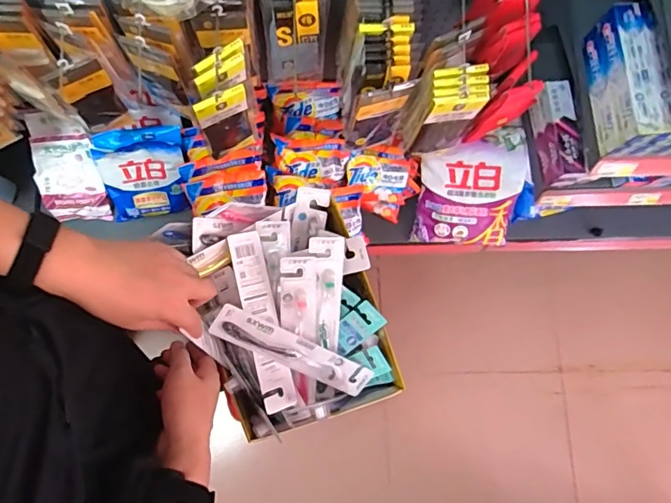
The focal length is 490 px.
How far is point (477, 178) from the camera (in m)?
1.242
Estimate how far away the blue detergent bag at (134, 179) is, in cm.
128.9
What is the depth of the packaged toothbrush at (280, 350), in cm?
66.6
